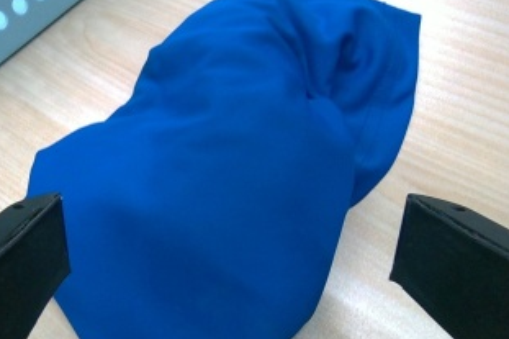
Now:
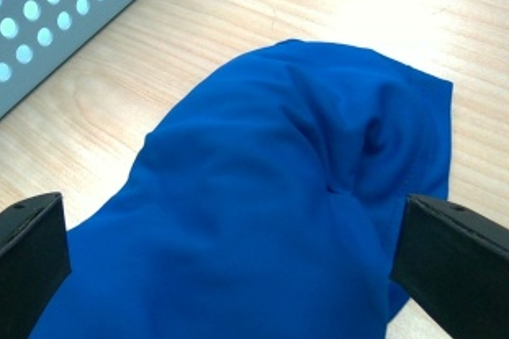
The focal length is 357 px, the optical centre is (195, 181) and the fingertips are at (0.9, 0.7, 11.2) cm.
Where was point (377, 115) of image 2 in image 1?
[351, 33]
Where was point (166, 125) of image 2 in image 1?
[167, 41]
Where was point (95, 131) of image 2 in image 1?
[103, 61]
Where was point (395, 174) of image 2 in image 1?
[367, 87]
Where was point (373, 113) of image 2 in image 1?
[348, 31]
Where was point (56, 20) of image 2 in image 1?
out of view
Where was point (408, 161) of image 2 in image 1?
[378, 76]
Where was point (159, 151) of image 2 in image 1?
[161, 62]
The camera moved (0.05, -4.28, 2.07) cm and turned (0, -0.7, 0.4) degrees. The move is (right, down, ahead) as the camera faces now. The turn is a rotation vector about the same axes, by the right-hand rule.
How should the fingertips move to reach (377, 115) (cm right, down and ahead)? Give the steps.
Same point in image 1: (351, 33)
Lens distortion: small
Corrected for the turn = (351, 33) rotated by (0, 0.7, -0.4) degrees = (355, 31)
Shift in y = 31 - 115 = -84 px
Pixels from centre = 31 - 181 = -150 px
Depth = (focal length × move down - pixels from centre × move ahead) / shift = (357 × (-4.28) - (-150) × 2.07) / (-84) = (-1527.96 - (-310.5)) / (-84) = -1217.46 / (-84) = 14.5 cm
Right of the camera = (x - centre x) × depth / focal length = (377 - 195) × 14.5 / 357 = 7.4 cm
Down from the camera = (y - centre y) × depth / focal length = (115 - 181) × 14.5 / 357 = -2.7 cm
From the fingertips = (right, down, depth) - fingertips = (7.4, -2.7, 14.5) - (0.9, 0.7, 11.2) = (6.5, -3.4, 3.3) cm
Between the fingers? no
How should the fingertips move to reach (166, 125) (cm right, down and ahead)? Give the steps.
Same point in image 1: (167, 41)
Lens distortion: small
Corrected for the turn = (167, 41) rotated by (0, 0.7, -0.4) degrees = (170, 41)
Shift in y = 41 - 125 = -84 px
Pixels from centre = 41 - 181 = -140 px
Depth = (focal length × move down - pixels from centre × move ahead) / shift = (357 × (-4.28) - (-140) × 2.07) / (-84) = (-1527.96 - (-289.8)) / (-84) = -1238.16 / (-84) = 14.7 cm
Right of the camera = (x - centre x) × depth / focal length = (166 - 195) × 14.7 / 357 = -1.2 cm
Down from the camera = (y - centre y) × depth / focal length = (125 - 181) × 14.7 / 357 = -2.3 cm
From the fingertips = (right, down, depth) - fingertips = (-1.2, -2.3, 14.7) - (0.9, 0.7, 11.2) = (-2.1, -3.0, 3.5) cm
Between the fingers? no
